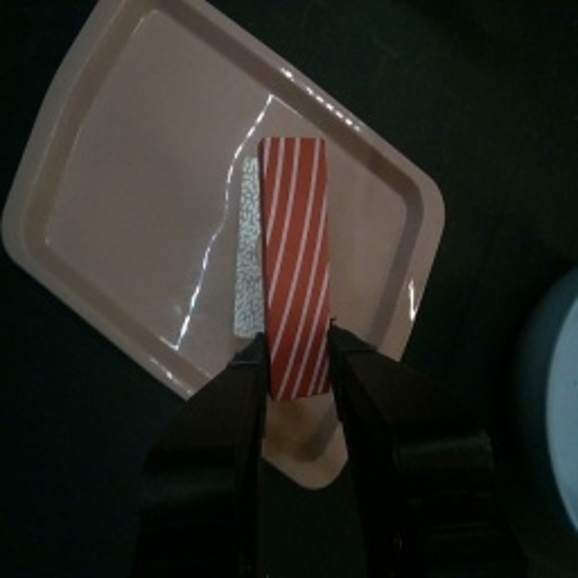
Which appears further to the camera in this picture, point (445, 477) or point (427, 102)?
point (427, 102)

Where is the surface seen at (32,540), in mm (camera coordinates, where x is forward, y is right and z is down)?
(193, -142, 103)

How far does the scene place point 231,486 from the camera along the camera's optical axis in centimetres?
7.0

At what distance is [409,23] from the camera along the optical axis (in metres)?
0.214

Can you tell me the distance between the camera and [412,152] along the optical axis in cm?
21.1

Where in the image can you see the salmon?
(294, 260)

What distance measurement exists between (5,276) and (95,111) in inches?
3.40

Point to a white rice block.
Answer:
(249, 251)

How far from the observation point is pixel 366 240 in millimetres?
208

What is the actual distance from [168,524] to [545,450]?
0.162 m

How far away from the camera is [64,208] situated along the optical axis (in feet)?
0.650

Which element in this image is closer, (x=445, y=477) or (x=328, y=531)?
(x=445, y=477)

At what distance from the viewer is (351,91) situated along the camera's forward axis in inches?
8.30

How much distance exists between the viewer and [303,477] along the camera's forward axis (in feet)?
0.624

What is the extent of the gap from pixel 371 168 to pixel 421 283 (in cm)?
5.8

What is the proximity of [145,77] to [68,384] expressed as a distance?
0.139 m

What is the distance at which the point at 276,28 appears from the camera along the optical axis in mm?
211

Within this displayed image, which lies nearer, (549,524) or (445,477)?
(445,477)

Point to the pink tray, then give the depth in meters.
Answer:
[127, 193], 0.201 meters

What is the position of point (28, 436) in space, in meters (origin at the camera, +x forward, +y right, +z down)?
(0.195, -0.146, 0.061)
